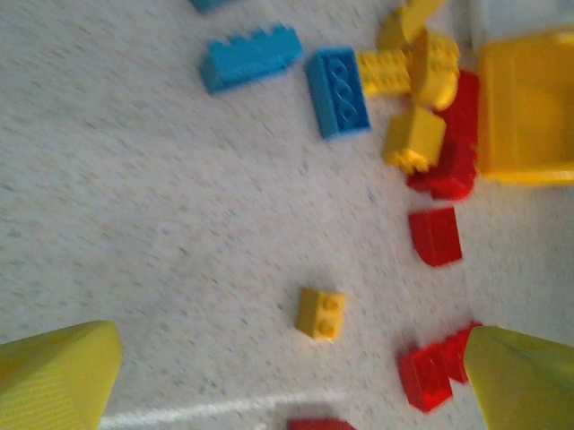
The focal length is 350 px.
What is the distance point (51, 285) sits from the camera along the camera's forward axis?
19.6cm

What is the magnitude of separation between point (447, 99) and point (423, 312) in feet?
0.599

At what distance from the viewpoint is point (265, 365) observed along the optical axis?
0.245 meters

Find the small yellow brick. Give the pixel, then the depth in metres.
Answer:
(320,313), 0.232 metres

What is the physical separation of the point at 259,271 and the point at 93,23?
18.9 cm

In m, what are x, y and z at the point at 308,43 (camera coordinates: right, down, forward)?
(0.017, -0.133, 0.271)

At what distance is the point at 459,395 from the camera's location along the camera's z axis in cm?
31.8

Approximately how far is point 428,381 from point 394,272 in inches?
3.48

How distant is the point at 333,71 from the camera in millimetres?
253

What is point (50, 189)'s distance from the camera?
7.81 inches

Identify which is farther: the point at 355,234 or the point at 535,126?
the point at 535,126

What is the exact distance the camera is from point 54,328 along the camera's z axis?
19.6 cm

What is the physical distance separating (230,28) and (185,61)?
1.70 inches

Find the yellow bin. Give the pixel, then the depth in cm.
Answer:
(529,107), 37.0 cm

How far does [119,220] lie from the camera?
8.35 inches

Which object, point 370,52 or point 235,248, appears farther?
point 370,52

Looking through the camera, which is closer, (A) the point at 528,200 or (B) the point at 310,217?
(B) the point at 310,217

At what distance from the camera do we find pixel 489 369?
0.082 m

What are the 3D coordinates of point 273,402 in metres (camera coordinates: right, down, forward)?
(-0.010, 0.133, 0.246)
